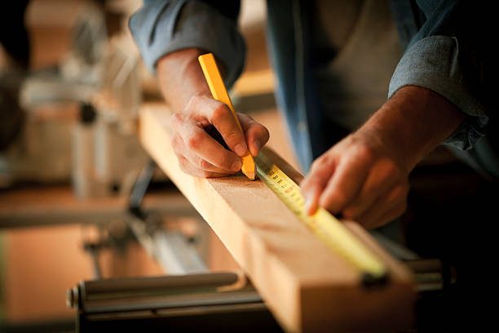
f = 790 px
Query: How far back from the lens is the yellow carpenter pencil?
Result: About 80.3 centimetres
